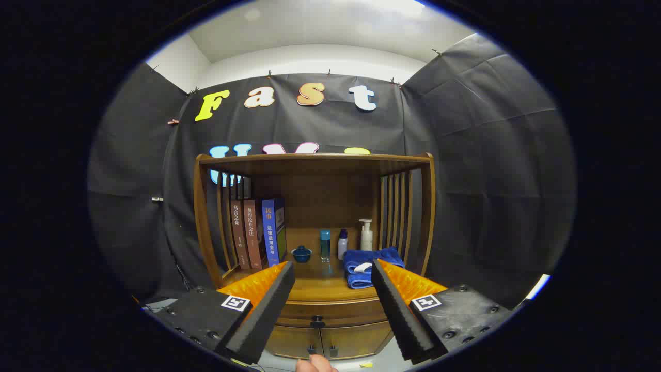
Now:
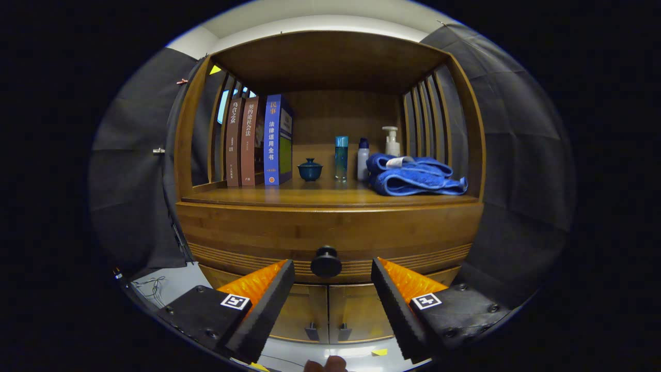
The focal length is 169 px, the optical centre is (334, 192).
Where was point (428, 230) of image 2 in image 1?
[376, 310]
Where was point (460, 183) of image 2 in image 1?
hidden
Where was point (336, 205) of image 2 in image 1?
[322, 303]
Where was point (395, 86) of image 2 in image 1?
[374, 173]
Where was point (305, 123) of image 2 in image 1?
[295, 210]
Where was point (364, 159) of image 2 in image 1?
[343, 248]
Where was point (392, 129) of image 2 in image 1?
[367, 221]
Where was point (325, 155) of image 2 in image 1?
[313, 237]
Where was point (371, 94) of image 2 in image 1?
[352, 178]
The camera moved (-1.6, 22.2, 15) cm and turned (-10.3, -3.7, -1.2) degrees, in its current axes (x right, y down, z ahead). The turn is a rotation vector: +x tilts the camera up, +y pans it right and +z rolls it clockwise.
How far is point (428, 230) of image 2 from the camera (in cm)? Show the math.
Same point in image 1: (376, 310)
Lens distortion: too large to triangulate
Depth by eye ≈ 22.0 cm
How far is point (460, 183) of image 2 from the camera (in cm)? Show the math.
Same point in image 1: hidden, so can't triangulate
Depth by eye ≈ 24.7 cm
